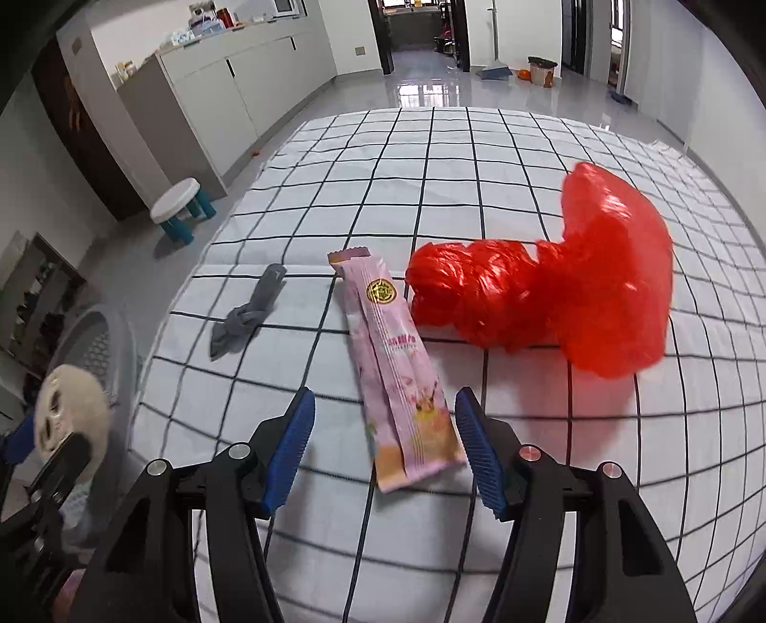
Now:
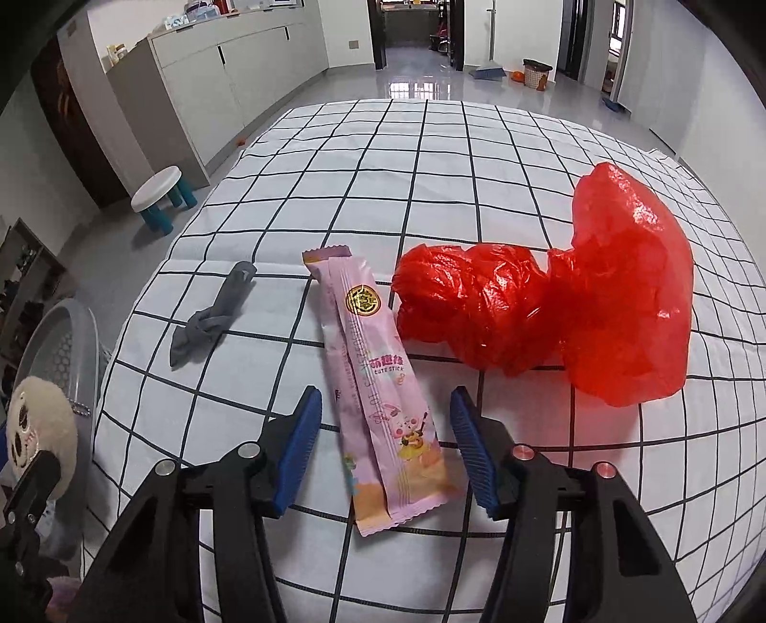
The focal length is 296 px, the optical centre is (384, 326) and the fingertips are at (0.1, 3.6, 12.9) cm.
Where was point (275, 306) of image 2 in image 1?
[304, 301]
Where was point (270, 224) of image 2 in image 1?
[296, 230]
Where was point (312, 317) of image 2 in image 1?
[338, 308]
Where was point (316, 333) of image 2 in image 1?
[341, 322]
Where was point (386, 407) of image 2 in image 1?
[402, 378]
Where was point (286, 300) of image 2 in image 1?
[314, 295]
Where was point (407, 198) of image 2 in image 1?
[418, 203]
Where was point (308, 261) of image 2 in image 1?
[333, 261]
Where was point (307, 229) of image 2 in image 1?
[330, 234]
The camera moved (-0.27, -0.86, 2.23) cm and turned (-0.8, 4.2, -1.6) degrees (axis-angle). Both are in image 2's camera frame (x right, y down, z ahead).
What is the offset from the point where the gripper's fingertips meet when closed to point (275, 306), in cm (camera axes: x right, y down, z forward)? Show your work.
Same point in image 1: (304, 301)
Lens distortion: small
With the camera's turn undone = (304, 301) rotated by (0.8, -4.2, 1.6) degrees = (281, 294)
Shift in y = 294 - 306 = -12 px
Pixels from centre = 294 - 326 = -32 px
Depth = (focal length * move down - pixels from centre * move ahead) / shift = (296 * (-0.86) - (-32) * 2.23) / (-12) = (-254.56 - (-71.36)) / (-12) = -183.2 / (-12) = 15.3 cm
Right of the camera ~ -6.0 cm
Down from the camera ~ -1.1 cm
Offset = (right, down, depth) - fingertips = (-6.0, -1.1, 15.3) - (0.1, 3.6, 12.9) = (-6.1, -4.7, 2.4) cm
Would the fingertips close on that exact spot? no
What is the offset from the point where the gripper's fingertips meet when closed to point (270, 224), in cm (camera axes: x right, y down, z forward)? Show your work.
Same point in image 1: (296, 230)
Lens distortion: small
With the camera's turn undone = (296, 230) rotated by (0.8, -4.2, 1.6) degrees = (274, 220)
Shift in x = 274 - 270 = 4 px, too small to triangulate
Depth ~ 18.9 cm
Right of the camera ~ -8.1 cm
Down from the camera ~ -7.3 cm
Offset = (right, down, depth) - fingertips = (-8.1, -7.3, 18.9) - (0.1, 3.6, 12.9) = (-8.2, -10.9, 6.0) cm
Would the fingertips close on that exact spot? no
